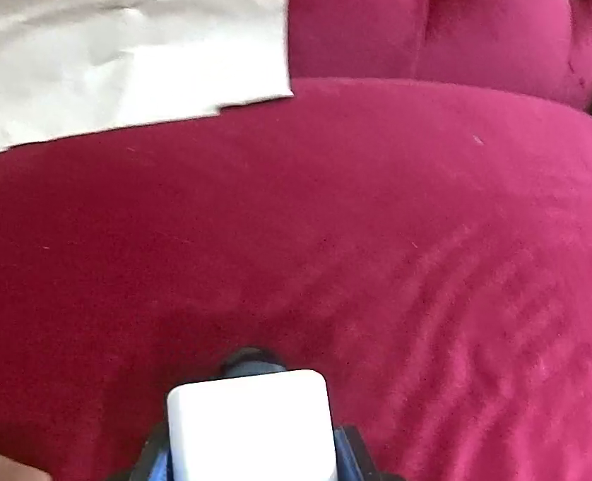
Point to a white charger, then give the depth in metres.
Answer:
[255,467], 0.090 metres

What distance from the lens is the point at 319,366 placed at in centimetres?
22.3

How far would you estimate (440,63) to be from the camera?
1.344 ft

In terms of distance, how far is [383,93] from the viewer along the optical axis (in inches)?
15.03

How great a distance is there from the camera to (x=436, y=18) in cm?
37.8

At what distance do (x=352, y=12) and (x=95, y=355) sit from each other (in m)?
0.36

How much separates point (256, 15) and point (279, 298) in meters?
0.26

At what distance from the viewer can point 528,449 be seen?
7.90 inches

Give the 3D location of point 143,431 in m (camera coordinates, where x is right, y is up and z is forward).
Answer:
(-0.077, -0.096, 0.195)

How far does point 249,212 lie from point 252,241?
0.02 m

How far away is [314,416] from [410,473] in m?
0.13

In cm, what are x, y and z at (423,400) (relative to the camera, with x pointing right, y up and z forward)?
(7.0, -8.3, 21.5)

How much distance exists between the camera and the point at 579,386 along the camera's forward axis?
224 mm

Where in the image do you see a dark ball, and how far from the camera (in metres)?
(248, 361), 0.184 metres

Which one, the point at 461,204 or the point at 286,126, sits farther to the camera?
the point at 286,126

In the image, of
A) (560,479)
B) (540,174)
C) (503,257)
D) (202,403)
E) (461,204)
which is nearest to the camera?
(202,403)

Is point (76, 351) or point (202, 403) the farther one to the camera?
point (76, 351)

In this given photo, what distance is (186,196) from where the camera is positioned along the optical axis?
0.950ft

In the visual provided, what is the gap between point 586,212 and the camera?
0.31 meters
